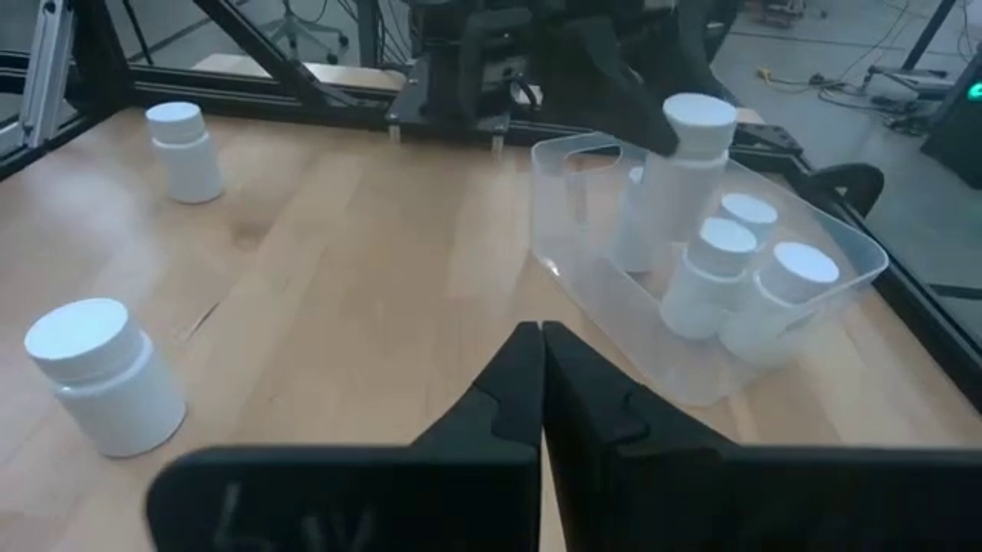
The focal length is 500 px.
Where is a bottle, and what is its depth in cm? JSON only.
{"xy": [86, 344], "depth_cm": 20.2}
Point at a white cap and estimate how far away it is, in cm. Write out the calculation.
Location: (700, 115)
Opposite edges: (672, 126), (735, 126)
Apparent size = 735 - 672 = 63 px
Actual size: about 3.1 cm
Distance = focal length * actual size / apparent size = 500 * 3.1 / 63 = 24.6 cm
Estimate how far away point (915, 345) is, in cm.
34.5
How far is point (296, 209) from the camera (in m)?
0.41
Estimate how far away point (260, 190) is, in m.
0.42
